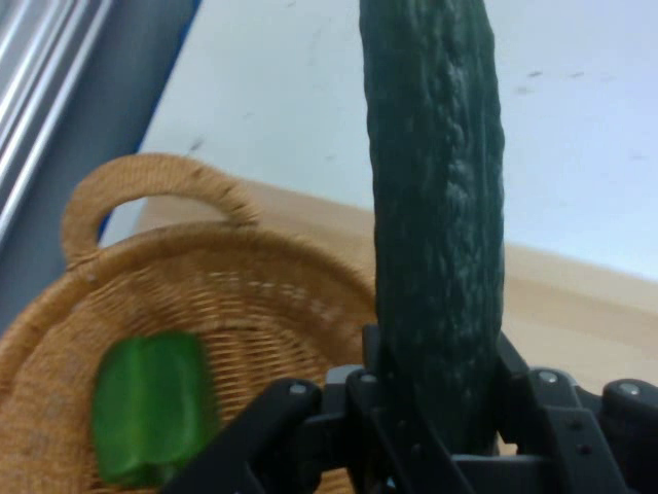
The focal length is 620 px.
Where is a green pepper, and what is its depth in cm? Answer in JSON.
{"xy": [149, 406], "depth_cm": 33.7}
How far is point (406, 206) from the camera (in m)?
0.140
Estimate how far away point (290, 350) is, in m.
0.387
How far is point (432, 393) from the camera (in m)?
0.145
